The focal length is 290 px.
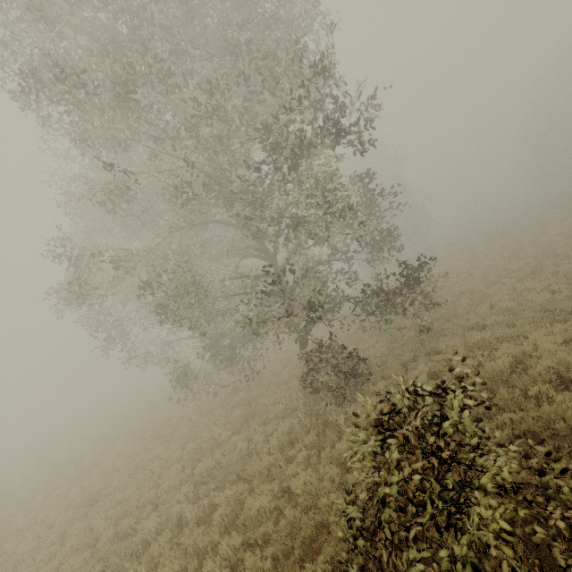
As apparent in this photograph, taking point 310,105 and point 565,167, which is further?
point 565,167

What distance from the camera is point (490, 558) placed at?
9.11 ft

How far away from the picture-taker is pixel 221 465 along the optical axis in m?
9.23

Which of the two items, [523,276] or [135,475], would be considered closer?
[135,475]

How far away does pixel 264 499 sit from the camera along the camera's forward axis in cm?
712

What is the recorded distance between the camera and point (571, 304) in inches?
366

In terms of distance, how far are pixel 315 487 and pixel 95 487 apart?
1098 centimetres

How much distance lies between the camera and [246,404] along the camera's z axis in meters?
14.5

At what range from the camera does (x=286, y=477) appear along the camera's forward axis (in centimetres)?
775

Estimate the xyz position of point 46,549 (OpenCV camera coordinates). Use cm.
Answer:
(-774, 852, 926)

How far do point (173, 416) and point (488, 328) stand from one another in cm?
1673

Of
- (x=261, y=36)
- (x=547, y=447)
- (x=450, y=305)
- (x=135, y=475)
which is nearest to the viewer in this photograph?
(x=547, y=447)

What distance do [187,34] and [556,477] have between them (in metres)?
14.0

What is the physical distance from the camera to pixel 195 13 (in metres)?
9.34

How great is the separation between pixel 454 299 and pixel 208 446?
45.8ft

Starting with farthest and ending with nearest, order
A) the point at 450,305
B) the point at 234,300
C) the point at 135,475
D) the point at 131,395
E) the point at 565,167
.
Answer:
1. the point at 565,167
2. the point at 131,395
3. the point at 234,300
4. the point at 450,305
5. the point at 135,475

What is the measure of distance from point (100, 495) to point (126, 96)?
13770 millimetres

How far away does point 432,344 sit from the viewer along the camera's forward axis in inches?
424

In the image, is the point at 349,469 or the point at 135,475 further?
the point at 135,475

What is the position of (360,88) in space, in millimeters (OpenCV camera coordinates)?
(2019, -5332, 7738)

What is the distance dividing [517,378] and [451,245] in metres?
31.2
